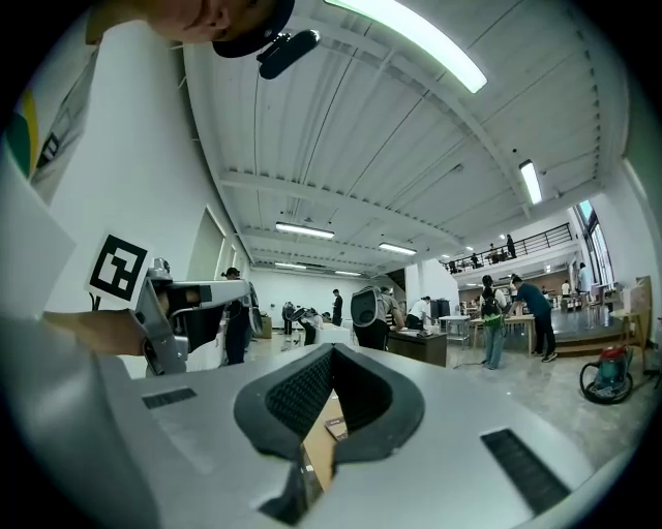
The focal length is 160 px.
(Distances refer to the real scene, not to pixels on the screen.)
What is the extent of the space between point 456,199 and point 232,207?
4.257 m

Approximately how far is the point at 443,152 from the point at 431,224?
1987 mm

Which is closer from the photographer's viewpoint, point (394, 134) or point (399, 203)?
point (394, 134)

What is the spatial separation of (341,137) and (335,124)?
18.4cm

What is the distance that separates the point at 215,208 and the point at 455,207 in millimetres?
4504

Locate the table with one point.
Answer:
(316, 455)

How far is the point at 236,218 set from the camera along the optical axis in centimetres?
307.5

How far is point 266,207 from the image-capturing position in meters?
2.826

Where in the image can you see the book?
(336, 427)

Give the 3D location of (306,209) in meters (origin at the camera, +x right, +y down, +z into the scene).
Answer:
(-0.494, -1.095, 2.917)

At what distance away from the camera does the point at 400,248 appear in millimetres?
3785

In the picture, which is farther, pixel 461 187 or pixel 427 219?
pixel 427 219

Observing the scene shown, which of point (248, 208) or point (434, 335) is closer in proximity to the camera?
point (434, 335)

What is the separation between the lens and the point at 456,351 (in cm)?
286.9

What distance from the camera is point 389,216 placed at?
279.9 cm

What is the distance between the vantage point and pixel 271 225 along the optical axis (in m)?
3.571

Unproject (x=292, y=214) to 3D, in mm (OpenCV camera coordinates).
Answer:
(-824, -1055, 3085)

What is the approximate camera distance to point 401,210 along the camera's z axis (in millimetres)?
2781

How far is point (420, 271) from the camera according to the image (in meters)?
5.038
